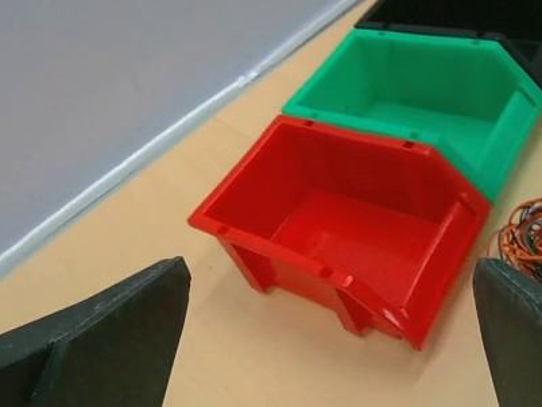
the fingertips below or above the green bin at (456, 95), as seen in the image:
below
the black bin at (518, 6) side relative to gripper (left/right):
right
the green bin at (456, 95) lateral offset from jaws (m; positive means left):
-0.101
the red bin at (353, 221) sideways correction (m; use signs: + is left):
-0.009
